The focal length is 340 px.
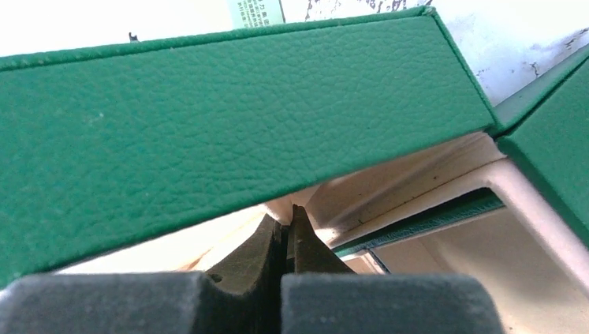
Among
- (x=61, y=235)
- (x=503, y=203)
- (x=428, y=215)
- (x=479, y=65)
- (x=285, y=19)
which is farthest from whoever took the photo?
(x=285, y=19)

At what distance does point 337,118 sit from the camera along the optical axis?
6.0cm

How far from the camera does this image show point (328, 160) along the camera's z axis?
2.27 inches

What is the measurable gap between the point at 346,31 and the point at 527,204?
48 millimetres

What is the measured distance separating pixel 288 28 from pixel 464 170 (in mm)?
47

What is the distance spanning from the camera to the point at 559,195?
0.204 feet

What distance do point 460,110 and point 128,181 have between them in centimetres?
6.0

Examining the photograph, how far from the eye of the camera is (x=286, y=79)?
0.200ft

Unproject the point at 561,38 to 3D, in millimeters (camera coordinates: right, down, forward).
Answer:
(77, -37, 96)

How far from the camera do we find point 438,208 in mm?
86

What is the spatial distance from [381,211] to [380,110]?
54 millimetres

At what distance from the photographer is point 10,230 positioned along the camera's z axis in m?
0.05

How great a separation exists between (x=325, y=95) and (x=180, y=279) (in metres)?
0.04

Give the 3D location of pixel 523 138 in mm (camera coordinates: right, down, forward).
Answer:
(44, -5, 64)

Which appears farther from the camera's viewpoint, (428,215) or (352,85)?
(428,215)

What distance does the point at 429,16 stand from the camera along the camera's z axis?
72 millimetres

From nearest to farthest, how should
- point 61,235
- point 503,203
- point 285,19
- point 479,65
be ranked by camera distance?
point 61,235, point 503,203, point 479,65, point 285,19

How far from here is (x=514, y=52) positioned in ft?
0.35

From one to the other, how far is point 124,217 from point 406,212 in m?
0.07

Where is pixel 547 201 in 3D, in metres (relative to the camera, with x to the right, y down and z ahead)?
(0.049, 0.007, 0.064)

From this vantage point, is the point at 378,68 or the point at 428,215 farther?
the point at 428,215

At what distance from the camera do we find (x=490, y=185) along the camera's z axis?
65 mm

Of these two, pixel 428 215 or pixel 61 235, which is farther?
pixel 428 215
